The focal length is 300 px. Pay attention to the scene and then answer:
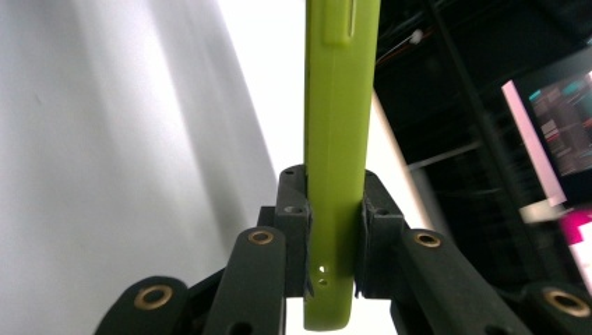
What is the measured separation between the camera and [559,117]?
1.297m

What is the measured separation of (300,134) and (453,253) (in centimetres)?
18.7

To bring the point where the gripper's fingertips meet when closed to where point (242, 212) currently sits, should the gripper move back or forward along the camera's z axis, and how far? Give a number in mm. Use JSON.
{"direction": "forward", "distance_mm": 55}

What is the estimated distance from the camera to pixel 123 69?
14.0cm

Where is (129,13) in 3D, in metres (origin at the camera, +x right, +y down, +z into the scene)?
(-0.084, -0.079, 0.152)

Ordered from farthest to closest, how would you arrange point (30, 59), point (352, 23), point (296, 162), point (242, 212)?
point (296, 162) > point (242, 212) > point (30, 59) > point (352, 23)

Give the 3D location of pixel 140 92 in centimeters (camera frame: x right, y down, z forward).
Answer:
(-7.3, -3.6, 14.3)

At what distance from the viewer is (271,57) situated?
9.66 inches

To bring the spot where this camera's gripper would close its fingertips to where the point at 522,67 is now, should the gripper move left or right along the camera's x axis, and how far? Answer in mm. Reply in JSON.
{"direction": "right", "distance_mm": 927}

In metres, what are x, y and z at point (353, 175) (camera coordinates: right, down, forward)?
(0.015, 0.002, 0.079)

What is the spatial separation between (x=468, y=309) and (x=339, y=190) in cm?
3.9

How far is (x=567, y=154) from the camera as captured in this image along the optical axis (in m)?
1.335

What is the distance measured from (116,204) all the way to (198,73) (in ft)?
0.302

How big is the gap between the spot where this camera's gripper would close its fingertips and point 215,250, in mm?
67

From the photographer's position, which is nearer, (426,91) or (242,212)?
(242,212)

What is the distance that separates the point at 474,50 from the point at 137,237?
1593 millimetres

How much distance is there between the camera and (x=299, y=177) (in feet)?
0.314

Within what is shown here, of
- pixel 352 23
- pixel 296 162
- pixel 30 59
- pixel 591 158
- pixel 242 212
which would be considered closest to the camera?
pixel 352 23

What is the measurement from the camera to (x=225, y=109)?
0.604ft

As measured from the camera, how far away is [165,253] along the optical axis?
12.7 centimetres

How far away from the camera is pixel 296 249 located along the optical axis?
0.246 feet

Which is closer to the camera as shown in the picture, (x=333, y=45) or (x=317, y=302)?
(x=333, y=45)

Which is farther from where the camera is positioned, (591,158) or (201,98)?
(591,158)

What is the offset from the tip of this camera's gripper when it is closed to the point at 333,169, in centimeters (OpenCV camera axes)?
(0.1, -0.8, -3.4)

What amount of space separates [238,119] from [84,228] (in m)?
0.106

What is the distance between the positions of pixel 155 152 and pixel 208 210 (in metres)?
0.037

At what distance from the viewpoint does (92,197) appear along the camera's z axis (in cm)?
11.3
